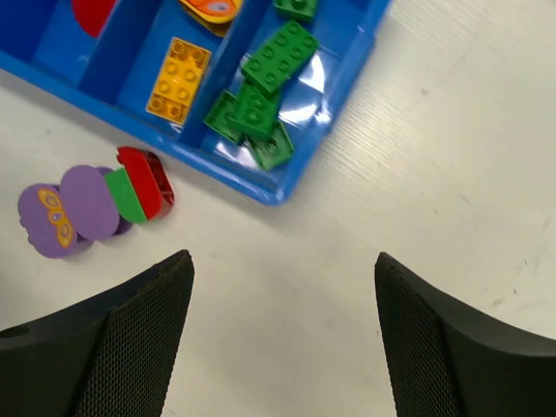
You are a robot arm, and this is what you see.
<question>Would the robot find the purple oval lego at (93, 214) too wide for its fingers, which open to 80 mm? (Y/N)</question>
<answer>N</answer>
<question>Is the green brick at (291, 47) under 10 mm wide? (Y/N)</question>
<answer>N</answer>
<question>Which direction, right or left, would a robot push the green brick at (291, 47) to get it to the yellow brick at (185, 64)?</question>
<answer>left</answer>
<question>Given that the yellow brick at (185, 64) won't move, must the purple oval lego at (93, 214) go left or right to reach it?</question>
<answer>right</answer>
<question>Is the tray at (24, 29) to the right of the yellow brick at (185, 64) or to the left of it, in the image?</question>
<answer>left</answer>
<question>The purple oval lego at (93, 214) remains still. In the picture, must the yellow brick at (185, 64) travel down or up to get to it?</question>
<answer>down</answer>
